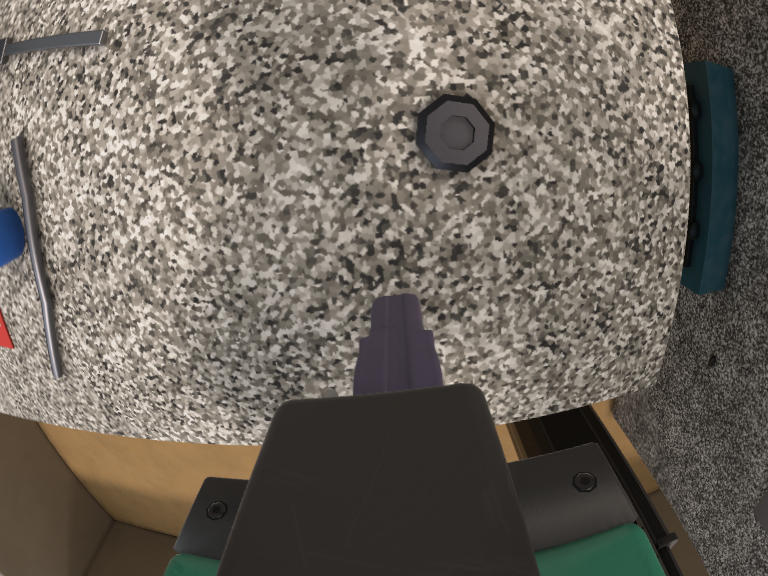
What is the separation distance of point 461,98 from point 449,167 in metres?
0.043

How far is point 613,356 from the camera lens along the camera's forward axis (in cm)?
26.1

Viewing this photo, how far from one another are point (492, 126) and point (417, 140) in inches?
1.82

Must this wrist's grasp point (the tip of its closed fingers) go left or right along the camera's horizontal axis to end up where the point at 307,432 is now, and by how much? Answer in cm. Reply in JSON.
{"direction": "left", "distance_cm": 1.6}

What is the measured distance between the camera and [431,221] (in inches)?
8.68

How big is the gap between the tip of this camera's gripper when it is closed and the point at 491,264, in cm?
9.5

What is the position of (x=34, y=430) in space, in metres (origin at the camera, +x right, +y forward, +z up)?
(-2.436, 1.448, -0.993)

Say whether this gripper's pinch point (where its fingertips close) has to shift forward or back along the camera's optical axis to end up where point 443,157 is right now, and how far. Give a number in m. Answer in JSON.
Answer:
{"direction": "forward", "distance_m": 0.026}

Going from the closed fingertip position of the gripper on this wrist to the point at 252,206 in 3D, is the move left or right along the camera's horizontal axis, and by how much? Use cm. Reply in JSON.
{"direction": "left", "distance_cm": 9.2}

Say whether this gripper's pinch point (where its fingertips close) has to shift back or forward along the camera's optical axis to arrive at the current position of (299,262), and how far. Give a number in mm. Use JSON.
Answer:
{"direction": "forward", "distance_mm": 63}

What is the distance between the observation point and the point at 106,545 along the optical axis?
1.647m

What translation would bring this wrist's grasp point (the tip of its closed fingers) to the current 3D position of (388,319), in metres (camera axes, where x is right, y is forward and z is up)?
(-0.004, -0.026, -0.002)

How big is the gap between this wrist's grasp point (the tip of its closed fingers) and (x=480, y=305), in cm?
9.7

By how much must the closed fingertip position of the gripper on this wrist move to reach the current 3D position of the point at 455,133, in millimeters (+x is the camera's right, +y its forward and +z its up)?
(36, 24, 102)

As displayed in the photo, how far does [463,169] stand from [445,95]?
0.046 metres

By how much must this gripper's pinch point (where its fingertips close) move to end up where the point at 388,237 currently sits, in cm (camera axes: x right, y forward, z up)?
(-0.3, 5.7, 4.3)

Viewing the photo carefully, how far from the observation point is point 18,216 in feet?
0.685

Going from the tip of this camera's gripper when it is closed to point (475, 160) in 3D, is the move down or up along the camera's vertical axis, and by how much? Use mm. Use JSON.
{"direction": "up", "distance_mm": 86}

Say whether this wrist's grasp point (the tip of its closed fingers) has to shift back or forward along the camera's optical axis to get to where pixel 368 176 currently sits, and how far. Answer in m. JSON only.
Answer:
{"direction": "forward", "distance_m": 0.042}

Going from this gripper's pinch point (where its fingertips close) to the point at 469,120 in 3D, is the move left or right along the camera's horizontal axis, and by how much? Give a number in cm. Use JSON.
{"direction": "right", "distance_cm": 4.3}
